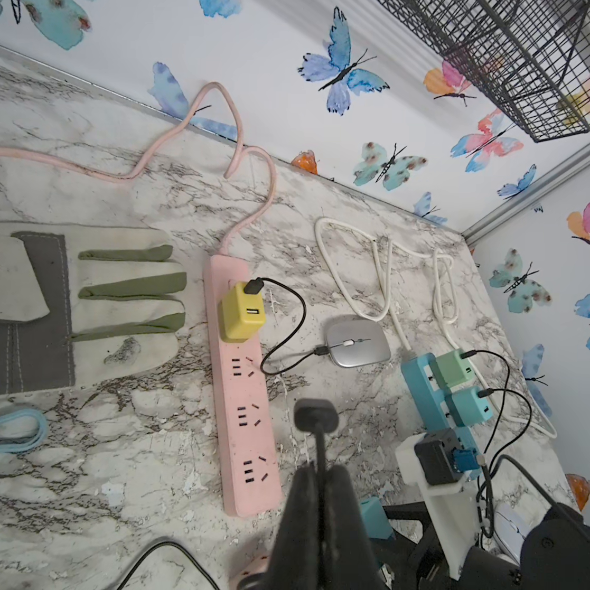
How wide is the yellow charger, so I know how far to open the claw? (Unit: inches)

1.8

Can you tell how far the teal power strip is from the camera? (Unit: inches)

19.7

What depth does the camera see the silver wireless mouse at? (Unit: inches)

18.0

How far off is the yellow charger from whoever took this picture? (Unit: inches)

12.2

